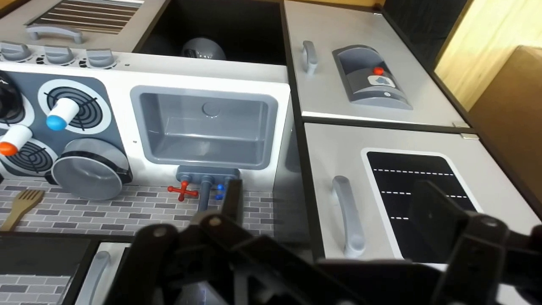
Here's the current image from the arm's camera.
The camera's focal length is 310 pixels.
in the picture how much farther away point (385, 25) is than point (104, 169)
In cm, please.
22.2 cm farther.
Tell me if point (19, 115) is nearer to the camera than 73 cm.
Yes
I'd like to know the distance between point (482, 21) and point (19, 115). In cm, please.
I'd say 90.2 cm.
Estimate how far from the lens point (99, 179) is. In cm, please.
62.6 cm, roughly.
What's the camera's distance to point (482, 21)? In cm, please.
Roughly 63.5 cm from the viewpoint.
